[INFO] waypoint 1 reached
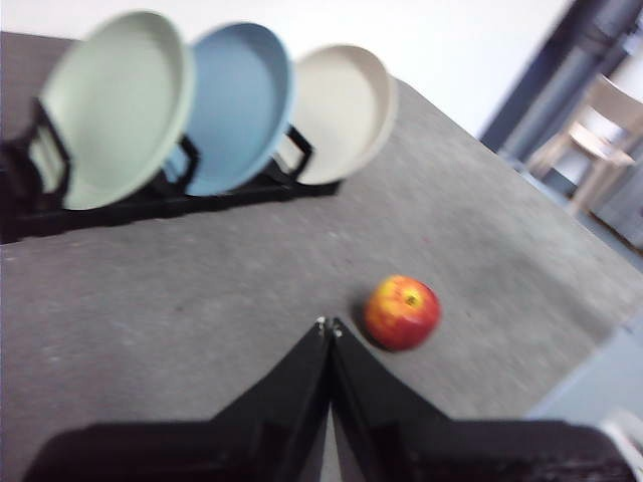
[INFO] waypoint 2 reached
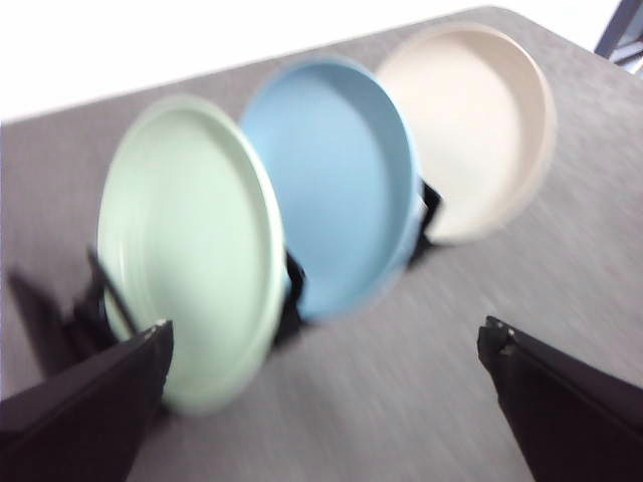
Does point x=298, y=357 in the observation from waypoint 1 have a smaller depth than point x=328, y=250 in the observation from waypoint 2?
yep
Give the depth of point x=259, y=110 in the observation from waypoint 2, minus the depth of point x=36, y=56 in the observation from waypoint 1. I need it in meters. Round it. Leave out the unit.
-0.22
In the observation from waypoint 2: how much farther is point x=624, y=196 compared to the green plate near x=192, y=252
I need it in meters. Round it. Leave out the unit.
0.23
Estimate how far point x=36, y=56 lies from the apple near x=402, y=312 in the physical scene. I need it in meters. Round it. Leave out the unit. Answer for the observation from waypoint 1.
0.62
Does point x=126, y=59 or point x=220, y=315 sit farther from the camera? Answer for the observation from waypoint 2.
point x=126, y=59
